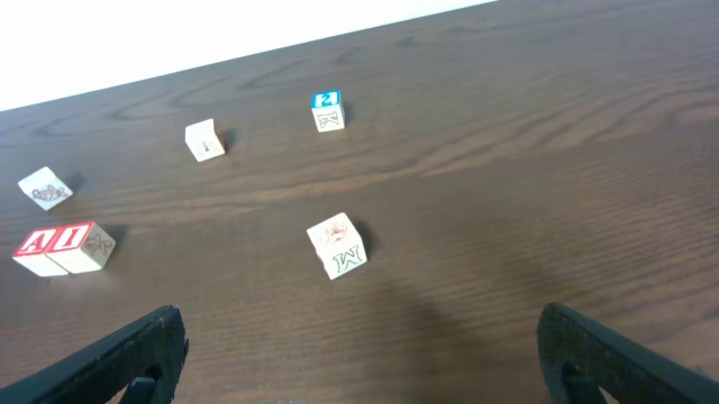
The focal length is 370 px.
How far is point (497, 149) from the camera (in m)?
0.328
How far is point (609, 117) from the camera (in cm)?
33.2
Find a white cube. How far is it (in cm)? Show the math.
Location: (328, 111)
Edges: (324, 92), (330, 130)
Apparent size = sqrt((330 - 324)^2 + (130 - 92)^2) = 38 px
Real size ≈ 3.9 cm
Depth = focal length * real size / apparent size = 370 * 3.9 / 38 = 38.0 cm
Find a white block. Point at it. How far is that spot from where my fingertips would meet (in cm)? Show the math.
Where the fingertips would meet: at (355, 334), depth ≈ 9.5 cm
White block: at (203, 140), depth ≈ 37.6 cm
Ahead = object depth - fingertip depth = 37.6 - 9.5 = 28.1 cm
Right of the fingertips ≈ -15.7 cm
Down from the fingertips ≈ -9.7 cm
Total distance = sqrt(ahead^2 + right^2 + down^2) = sqrt(28.1^2 + (-15.7)^2 + (-9.7)^2) = 33.6 cm
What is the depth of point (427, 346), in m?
0.220
